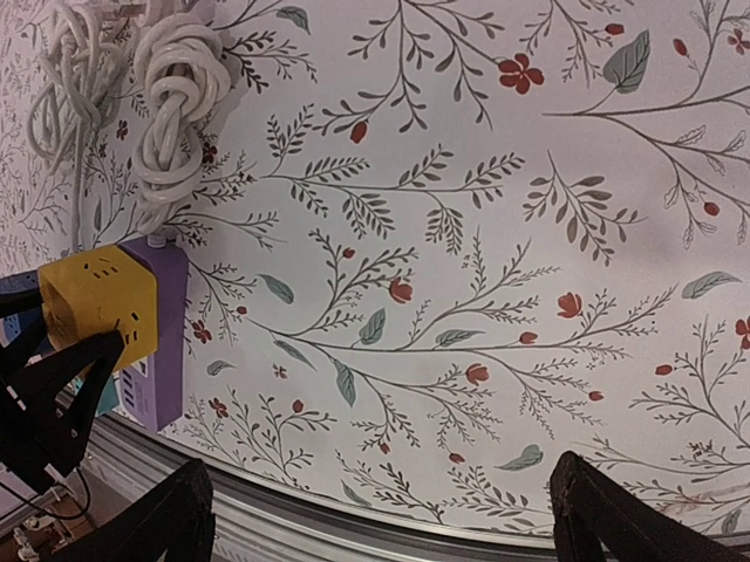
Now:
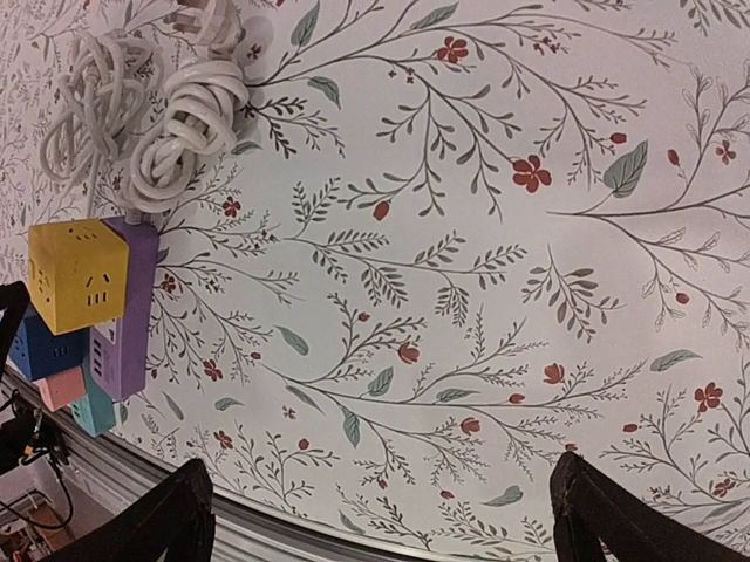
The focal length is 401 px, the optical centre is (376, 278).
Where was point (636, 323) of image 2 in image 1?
[661, 240]
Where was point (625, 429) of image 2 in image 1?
[657, 371]
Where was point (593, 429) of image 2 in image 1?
[620, 372]
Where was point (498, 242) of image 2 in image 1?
[490, 153]
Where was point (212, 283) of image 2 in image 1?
[195, 237]
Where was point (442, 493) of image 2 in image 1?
[451, 456]
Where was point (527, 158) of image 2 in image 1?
[514, 57]
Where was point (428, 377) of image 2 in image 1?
[424, 318]
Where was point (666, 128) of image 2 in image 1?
[667, 16]
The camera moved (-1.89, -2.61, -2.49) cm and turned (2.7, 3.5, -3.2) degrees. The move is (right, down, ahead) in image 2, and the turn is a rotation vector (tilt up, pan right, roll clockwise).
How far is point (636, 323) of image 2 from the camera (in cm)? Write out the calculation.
Match in image 1: (661, 240)
Lens distortion: too large to triangulate
Depth ~ 17.5 cm
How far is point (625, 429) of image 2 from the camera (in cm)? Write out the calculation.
Match in image 1: (657, 371)
Lens distortion: too large to triangulate
Depth ~ 18.5 cm
